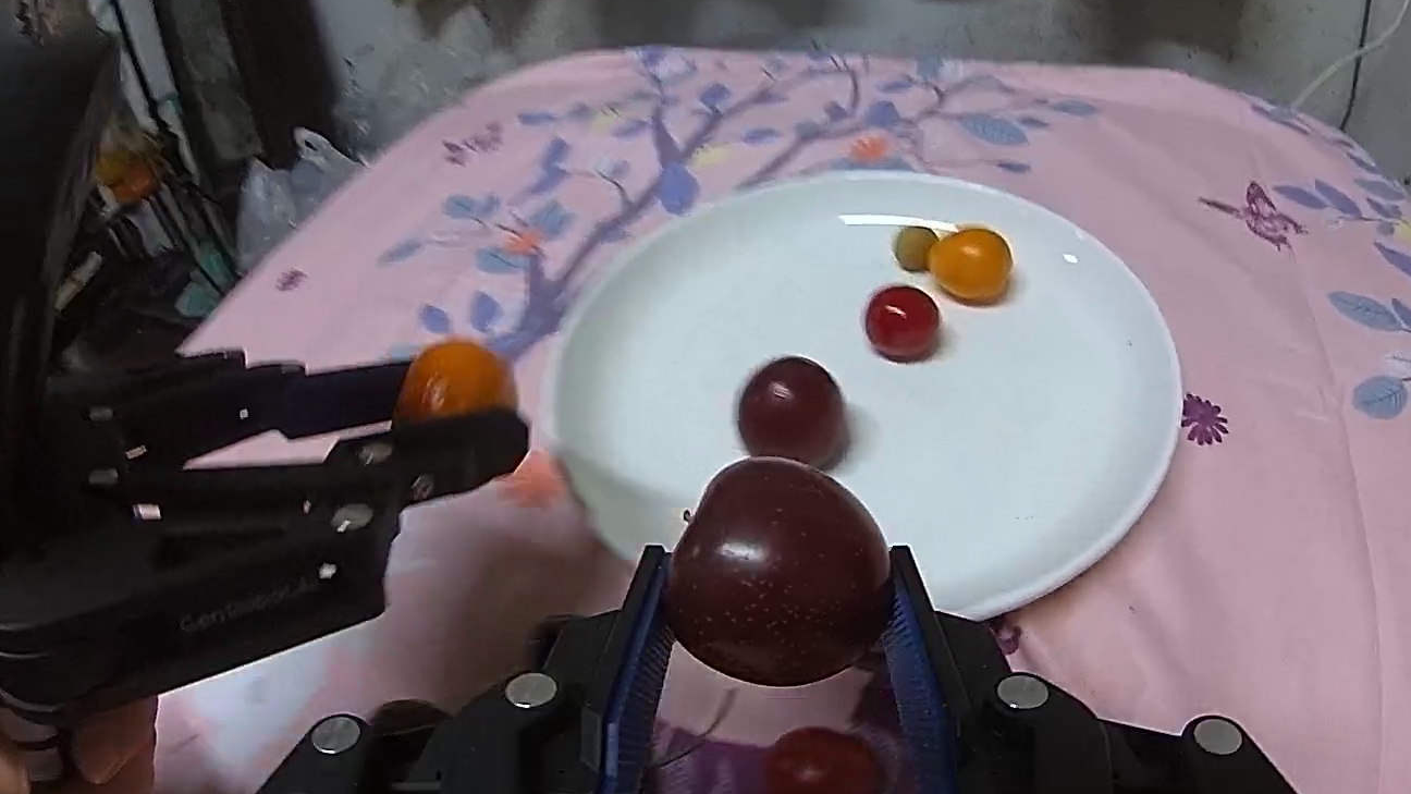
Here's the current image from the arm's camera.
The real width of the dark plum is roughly 0.04 metres.
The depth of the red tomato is 0.16 metres.
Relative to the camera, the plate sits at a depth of 0.25 metres.
